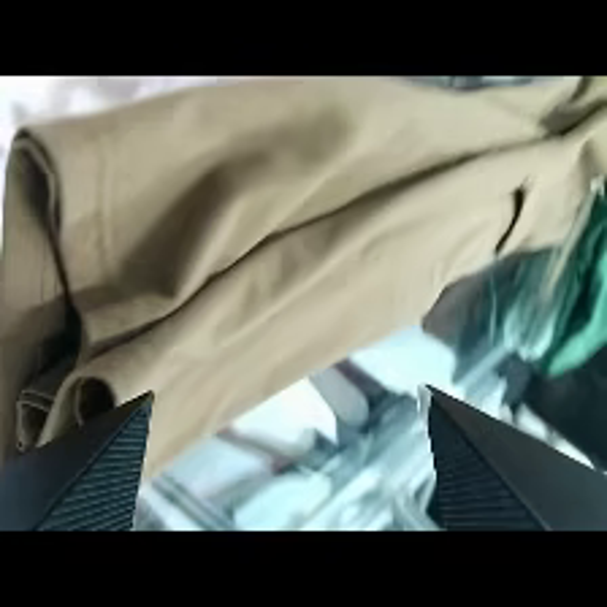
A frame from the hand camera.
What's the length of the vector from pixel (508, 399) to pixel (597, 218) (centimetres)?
40.7 cm
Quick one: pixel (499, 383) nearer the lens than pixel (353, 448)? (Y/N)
N
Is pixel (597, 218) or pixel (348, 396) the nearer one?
pixel (348, 396)
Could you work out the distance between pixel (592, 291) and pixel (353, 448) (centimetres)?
50.7 cm
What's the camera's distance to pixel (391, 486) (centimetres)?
75.4 cm
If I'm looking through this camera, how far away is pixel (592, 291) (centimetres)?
93.5 cm
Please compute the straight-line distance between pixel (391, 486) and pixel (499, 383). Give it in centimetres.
32.6 cm
